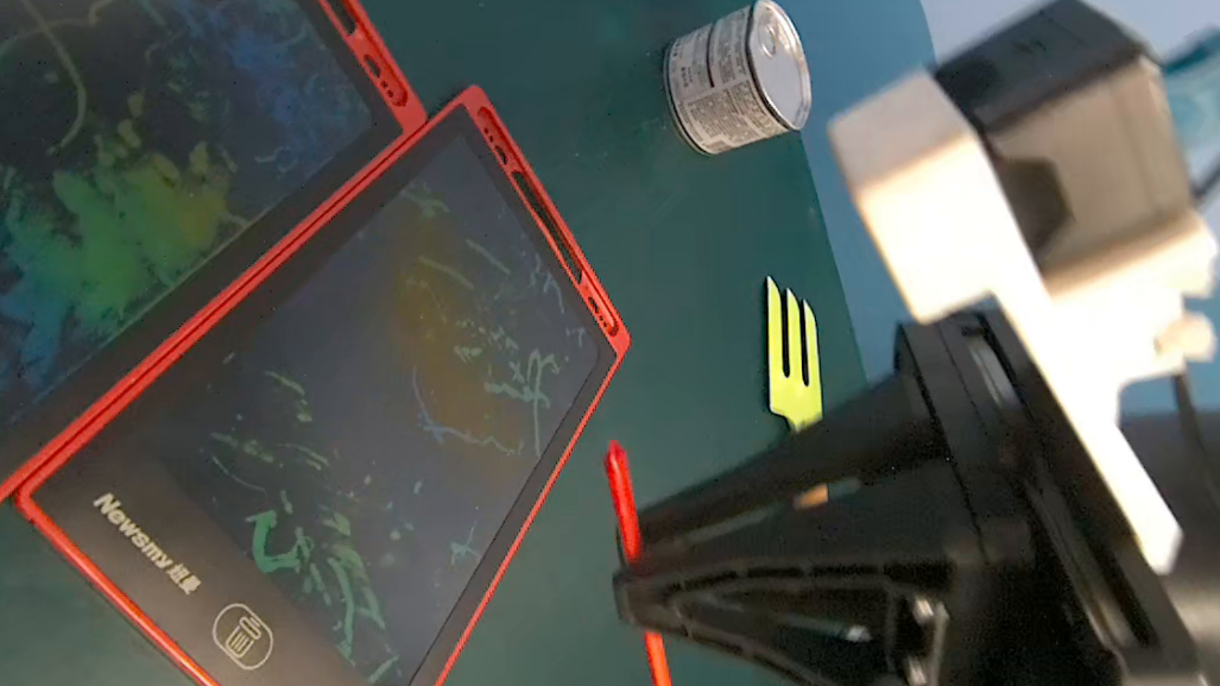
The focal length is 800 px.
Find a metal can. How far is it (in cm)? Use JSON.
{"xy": [738, 74], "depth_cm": 44.4}
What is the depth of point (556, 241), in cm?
37.2
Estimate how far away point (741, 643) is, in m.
0.182
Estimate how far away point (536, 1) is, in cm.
39.4
